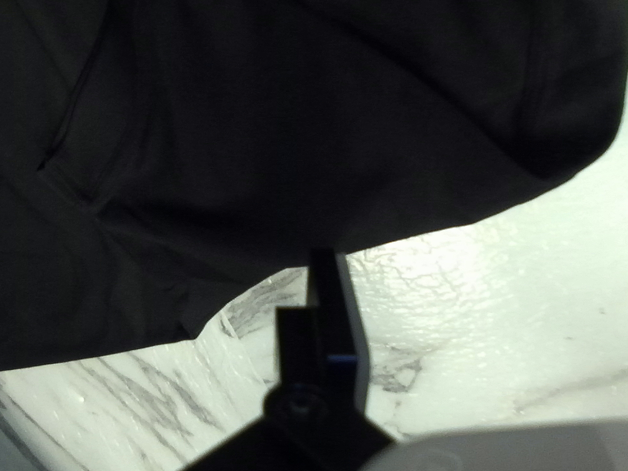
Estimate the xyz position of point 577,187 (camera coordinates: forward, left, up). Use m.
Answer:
(0.287, -0.106, 0.019)

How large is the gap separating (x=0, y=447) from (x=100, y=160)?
342 mm

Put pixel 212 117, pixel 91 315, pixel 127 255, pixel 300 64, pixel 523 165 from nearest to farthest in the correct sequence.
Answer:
pixel 523 165, pixel 300 64, pixel 212 117, pixel 127 255, pixel 91 315

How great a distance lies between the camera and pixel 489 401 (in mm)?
350

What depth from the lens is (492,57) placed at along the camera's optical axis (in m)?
0.274

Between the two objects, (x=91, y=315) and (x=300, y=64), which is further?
(x=91, y=315)

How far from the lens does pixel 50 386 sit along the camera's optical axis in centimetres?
49.0

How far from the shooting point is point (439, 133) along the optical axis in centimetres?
28.3

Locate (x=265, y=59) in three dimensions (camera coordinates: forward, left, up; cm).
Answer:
(30.2, 2.2, 7.7)

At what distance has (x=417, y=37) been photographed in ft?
0.919

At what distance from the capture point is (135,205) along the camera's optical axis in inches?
14.10

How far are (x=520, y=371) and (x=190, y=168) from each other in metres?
0.190

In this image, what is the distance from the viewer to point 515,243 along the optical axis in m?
0.306

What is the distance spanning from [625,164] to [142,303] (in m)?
0.269

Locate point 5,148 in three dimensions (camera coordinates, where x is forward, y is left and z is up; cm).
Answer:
(39.1, 18.3, 5.2)

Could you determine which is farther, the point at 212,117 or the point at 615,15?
the point at 212,117

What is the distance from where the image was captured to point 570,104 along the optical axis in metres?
0.270

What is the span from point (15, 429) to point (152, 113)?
0.344 meters

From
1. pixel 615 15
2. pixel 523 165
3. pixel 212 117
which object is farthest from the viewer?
pixel 212 117

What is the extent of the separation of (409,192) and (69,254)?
0.227 m

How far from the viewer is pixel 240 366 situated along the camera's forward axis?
40.5 cm

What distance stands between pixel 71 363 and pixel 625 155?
37.2cm

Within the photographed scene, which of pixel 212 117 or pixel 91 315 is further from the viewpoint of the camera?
pixel 91 315
